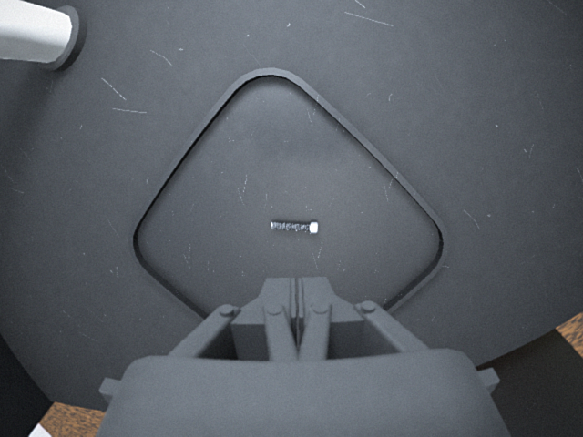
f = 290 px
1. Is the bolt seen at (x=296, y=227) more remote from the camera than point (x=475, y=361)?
nope
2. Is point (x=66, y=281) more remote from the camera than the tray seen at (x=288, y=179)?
yep
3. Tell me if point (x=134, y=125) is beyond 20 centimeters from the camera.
yep
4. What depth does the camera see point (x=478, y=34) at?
The z-distance from the camera to point (x=478, y=34) is 22.8 centimeters.
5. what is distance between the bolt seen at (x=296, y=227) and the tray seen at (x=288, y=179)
The Euclidean distance from the bolt seen at (x=296, y=227) to the tray seen at (x=288, y=179) measures 4.8 centimeters.
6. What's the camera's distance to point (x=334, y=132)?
Point (x=334, y=132) sits 27.4 centimeters from the camera.
